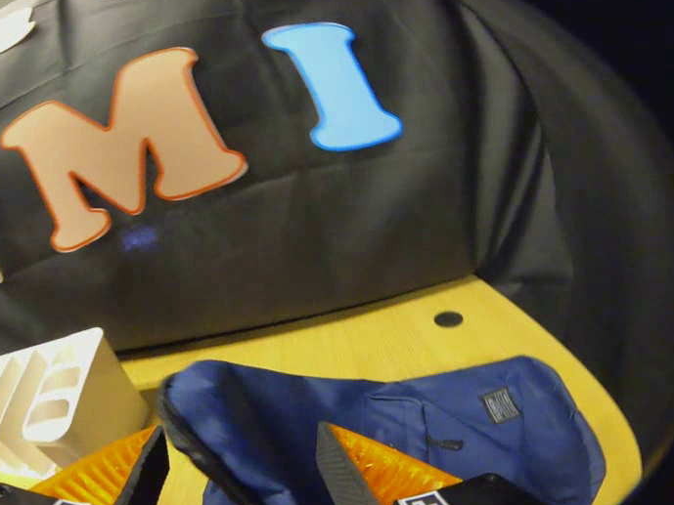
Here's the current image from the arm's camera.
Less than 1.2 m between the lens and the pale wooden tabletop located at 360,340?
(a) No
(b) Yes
b
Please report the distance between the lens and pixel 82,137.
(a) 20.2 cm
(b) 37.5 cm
b
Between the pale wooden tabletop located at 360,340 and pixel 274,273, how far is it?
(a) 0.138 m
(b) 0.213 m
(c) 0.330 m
b
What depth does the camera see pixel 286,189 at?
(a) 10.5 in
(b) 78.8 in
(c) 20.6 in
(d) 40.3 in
c
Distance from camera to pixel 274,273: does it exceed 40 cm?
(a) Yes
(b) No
a
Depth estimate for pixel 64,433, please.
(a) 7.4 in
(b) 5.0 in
a
